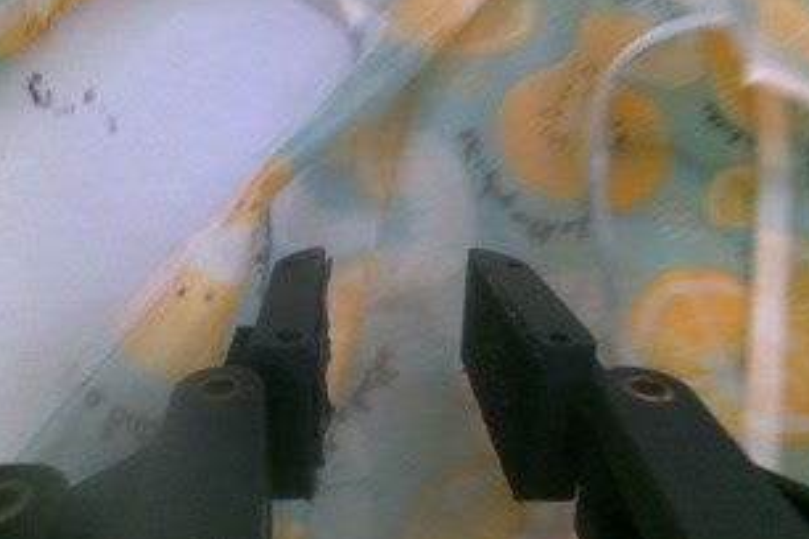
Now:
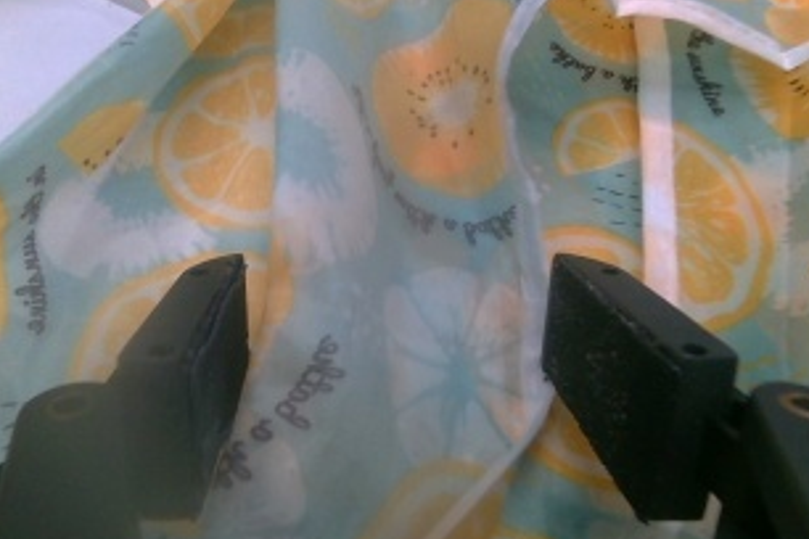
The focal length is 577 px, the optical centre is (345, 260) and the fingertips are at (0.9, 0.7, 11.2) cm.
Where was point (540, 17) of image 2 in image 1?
[701, 72]
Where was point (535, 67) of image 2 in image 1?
[689, 123]
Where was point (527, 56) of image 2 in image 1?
[684, 111]
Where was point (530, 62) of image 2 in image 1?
[686, 117]
